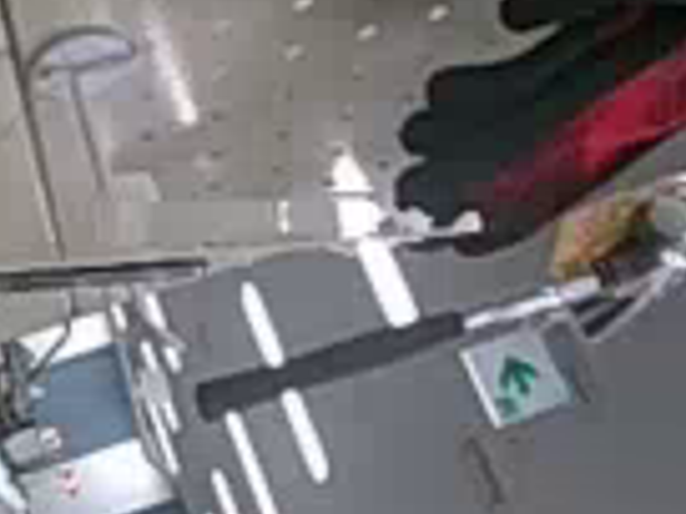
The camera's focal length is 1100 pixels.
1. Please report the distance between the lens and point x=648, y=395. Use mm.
2576
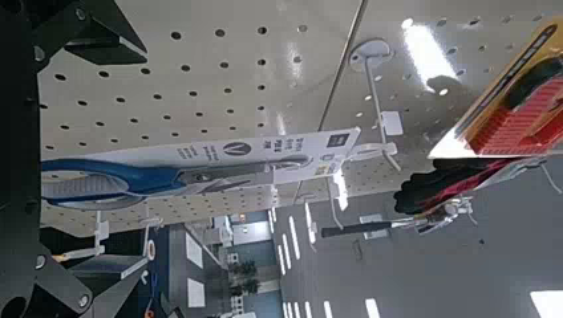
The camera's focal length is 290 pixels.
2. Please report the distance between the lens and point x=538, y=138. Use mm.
236
